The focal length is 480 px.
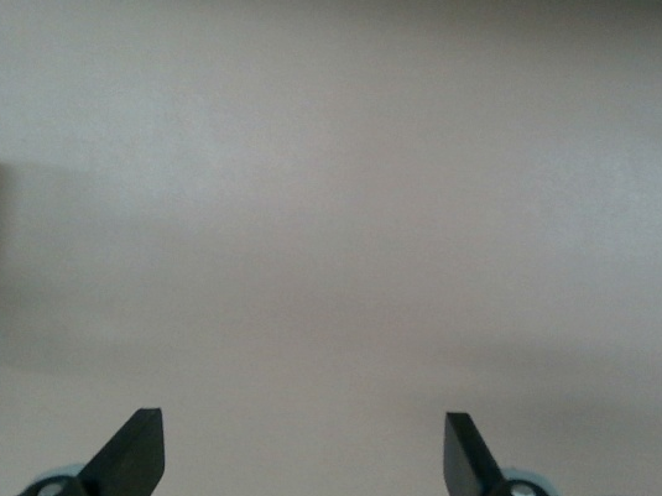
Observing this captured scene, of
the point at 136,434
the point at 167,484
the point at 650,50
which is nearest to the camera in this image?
the point at 136,434

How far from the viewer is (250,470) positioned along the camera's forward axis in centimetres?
57.0

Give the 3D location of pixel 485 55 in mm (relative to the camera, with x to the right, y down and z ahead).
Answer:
(174, -217, 532)

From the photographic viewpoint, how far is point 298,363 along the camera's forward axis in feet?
1.840

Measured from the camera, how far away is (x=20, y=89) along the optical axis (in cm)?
57.1

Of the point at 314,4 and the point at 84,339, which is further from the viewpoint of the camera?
the point at 84,339

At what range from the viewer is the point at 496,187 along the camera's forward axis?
0.537 m

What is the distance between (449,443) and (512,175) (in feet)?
1.483

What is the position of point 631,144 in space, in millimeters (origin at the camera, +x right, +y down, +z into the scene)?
(337, -116, 525)

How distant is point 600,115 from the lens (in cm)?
52.6

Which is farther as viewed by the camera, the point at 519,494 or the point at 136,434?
the point at 136,434

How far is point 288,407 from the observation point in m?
0.564

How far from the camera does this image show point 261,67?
55.0 centimetres

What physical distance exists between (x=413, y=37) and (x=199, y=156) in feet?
0.918

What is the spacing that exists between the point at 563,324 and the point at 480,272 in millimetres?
112

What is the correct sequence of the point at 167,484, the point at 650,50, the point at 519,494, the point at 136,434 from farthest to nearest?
the point at 167,484 → the point at 650,50 → the point at 136,434 → the point at 519,494

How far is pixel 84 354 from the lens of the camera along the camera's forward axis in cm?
57.9

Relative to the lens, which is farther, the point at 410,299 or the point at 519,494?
the point at 410,299

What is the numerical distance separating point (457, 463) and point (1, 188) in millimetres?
634

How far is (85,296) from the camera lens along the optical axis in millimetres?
576

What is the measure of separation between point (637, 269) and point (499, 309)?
0.162m

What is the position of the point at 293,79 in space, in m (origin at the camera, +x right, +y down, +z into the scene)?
(-0.042, -0.193, 0.548)

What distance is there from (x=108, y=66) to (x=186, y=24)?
0.343 ft
